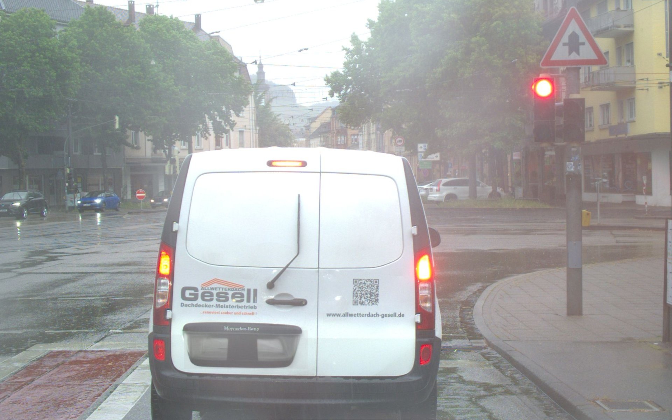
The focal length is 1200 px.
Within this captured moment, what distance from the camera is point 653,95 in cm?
1174

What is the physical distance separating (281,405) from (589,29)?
919 cm

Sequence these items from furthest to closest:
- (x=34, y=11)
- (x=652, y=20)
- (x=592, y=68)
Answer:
1. (x=34, y=11)
2. (x=592, y=68)
3. (x=652, y=20)

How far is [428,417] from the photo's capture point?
6.78 metres

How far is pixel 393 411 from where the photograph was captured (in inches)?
269

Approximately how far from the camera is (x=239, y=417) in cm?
677

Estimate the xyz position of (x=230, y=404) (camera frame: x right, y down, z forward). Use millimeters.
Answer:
(-587, 1119, 6798)

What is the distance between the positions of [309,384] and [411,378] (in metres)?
0.58

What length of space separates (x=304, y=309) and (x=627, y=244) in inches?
232

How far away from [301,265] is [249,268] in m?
0.31

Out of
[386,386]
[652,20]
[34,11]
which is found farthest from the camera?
[34,11]

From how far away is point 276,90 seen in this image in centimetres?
681

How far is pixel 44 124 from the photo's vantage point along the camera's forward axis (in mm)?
79593

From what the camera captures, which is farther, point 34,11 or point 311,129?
point 34,11

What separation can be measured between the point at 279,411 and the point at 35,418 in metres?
2.20

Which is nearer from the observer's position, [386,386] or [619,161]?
[386,386]

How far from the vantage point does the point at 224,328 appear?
685 cm

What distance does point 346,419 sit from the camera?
678cm

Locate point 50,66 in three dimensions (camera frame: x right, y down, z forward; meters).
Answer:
(-18.55, -9.06, 78.68)

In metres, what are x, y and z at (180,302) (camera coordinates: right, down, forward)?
(-0.88, 0.55, 6.87)

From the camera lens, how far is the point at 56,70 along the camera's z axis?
79.2m

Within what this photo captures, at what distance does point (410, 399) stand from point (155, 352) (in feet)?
4.87

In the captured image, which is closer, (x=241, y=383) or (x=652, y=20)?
(x=241, y=383)
